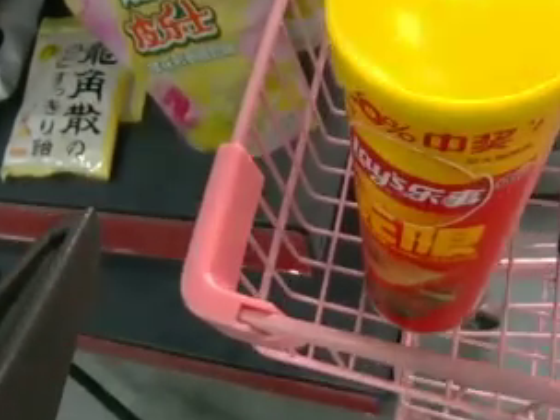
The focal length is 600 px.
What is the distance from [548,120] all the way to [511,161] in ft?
0.05

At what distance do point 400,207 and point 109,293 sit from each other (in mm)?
878

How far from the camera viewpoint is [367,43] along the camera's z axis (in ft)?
0.47

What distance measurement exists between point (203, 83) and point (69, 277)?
1.255 ft

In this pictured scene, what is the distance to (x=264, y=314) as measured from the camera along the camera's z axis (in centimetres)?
22.2

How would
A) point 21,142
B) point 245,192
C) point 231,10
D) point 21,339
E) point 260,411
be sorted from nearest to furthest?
point 21,339
point 245,192
point 231,10
point 21,142
point 260,411

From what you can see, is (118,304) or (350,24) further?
(118,304)

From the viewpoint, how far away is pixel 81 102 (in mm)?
591

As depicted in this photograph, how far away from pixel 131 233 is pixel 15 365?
489 millimetres

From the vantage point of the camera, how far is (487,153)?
153 millimetres

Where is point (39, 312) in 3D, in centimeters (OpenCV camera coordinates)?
(-3.6, 1.5, 9.0)

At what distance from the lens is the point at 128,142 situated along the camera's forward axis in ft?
1.91

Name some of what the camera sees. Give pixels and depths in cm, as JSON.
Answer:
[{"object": "yellow lid", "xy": [472, 2], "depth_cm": 14.0}]

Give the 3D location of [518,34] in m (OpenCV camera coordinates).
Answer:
(0.053, -0.039, 0.136)

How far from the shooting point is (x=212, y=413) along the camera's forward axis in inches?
38.07

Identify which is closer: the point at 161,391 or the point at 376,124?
the point at 376,124

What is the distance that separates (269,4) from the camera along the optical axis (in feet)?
1.32

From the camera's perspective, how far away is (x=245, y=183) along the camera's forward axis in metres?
0.26
